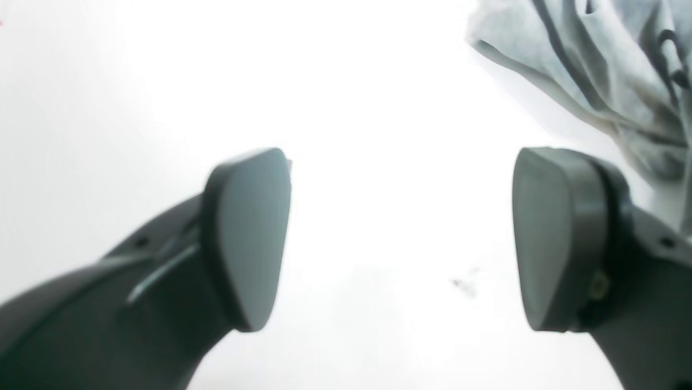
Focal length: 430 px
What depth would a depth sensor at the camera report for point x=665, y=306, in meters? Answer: About 0.062 m
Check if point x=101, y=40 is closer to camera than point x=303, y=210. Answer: Nope
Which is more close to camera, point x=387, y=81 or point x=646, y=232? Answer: Point x=646, y=232
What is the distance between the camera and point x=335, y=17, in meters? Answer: About 0.333 m
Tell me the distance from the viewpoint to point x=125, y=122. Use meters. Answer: About 0.314 m
